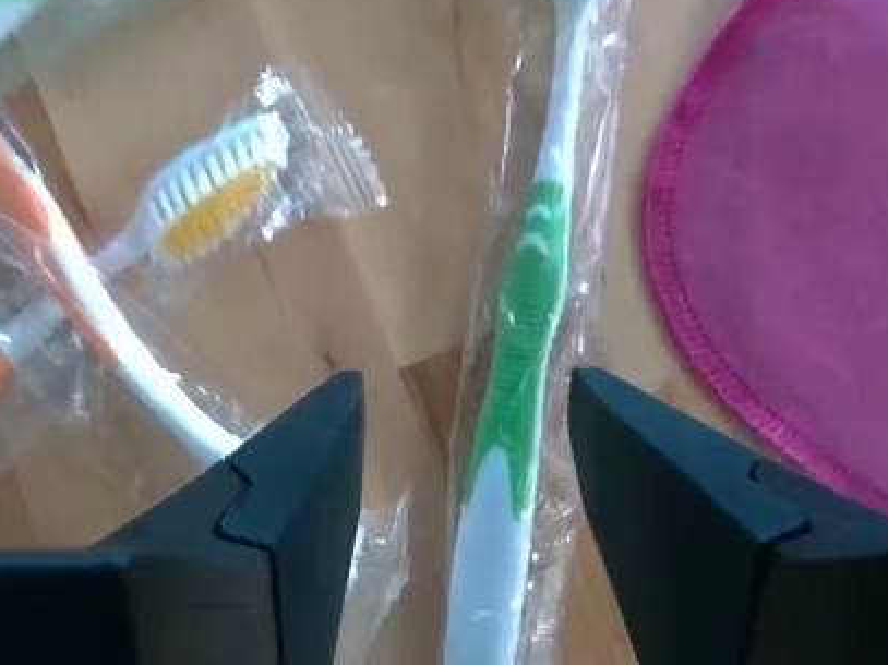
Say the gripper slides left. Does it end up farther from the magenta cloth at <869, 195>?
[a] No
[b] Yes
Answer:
b
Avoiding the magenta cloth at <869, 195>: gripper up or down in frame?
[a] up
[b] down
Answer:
b
